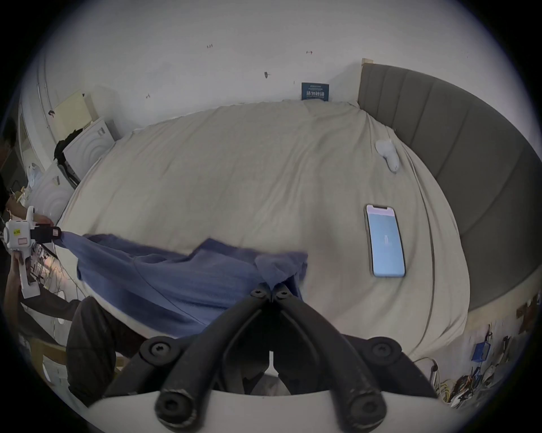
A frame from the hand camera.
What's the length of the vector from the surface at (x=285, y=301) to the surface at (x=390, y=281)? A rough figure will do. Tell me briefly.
About 22 centimetres, straight-line.
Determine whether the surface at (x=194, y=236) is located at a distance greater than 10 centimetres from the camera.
yes
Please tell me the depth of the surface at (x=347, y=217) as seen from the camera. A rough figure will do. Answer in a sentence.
The camera is 27 centimetres from the surface at (x=347, y=217).
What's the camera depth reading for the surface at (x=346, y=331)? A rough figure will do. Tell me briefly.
Estimated at 17 centimetres.
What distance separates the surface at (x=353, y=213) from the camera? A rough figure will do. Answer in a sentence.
That's 28 centimetres.
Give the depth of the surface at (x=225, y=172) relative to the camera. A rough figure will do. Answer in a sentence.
I'd say 38 centimetres.
